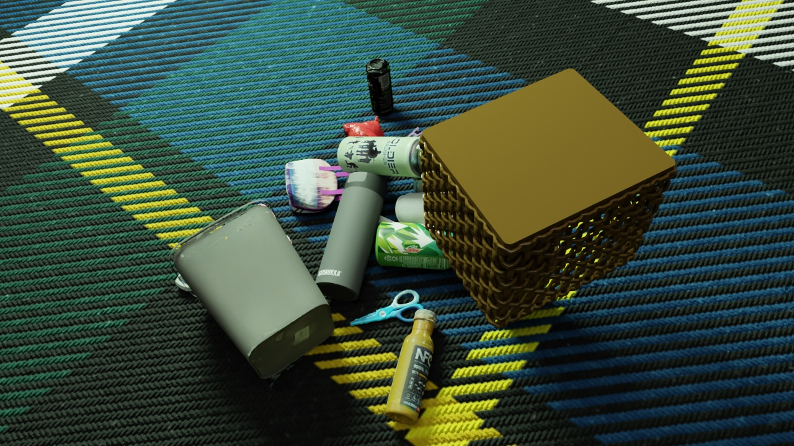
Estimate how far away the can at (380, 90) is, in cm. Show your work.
Opposite edges: (376, 58), (382, 115)
Physical size across the view ≈ 13.0 cm
Apparent size = √((382 − 376)² + (115 − 58)²) = 57 px
Focal length ≈ 570 px
Depth = focal length × physical size ÷ apparent size = 570 × 13.0 ÷ 57 = 130.0 cm
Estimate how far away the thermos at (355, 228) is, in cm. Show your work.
Opposite edges: (368, 173), (333, 299)
Physical size across the view ≈ 24.7 cm
Apparent size = √((368 − 333)² + (299 − 173)²) = 131 px
Depth = focal length × physical size ÷ apparent size = 570 × 24.7 ÷ 131 = 107.5 cm
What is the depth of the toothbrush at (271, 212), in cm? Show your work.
Opposite edges: (259, 203), (293, 243)
Physical size across the view ≈ 10.7 cm
Apparent size = √((293 − 259)² + (243 − 203)²) = 52 px
Depth = focal length × physical size ÷ apparent size = 570 × 10.7 ÷ 52 = 117.3 cm
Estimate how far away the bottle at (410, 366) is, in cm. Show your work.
Opposite edges: (427, 309), (399, 422)
Physical size across the view ≈ 19.3 cm
Apparent size = √((427 − 399)² + (422 − 309)²) = 116 px
Depth = focal length × physical size ÷ apparent size = 570 × 19.3 ÷ 116 = 94.8 cm
